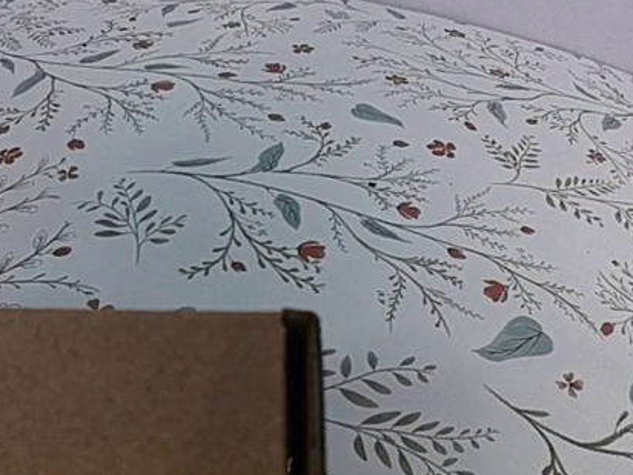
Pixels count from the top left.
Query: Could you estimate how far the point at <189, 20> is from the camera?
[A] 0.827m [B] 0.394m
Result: [B] 0.394m
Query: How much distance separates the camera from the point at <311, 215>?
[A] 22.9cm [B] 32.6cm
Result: [A] 22.9cm
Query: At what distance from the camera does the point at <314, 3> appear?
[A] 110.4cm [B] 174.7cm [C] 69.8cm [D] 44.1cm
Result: [D] 44.1cm
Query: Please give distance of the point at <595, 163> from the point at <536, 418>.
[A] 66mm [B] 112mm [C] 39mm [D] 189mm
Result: [D] 189mm
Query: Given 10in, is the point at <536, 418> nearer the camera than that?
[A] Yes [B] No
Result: [A] Yes
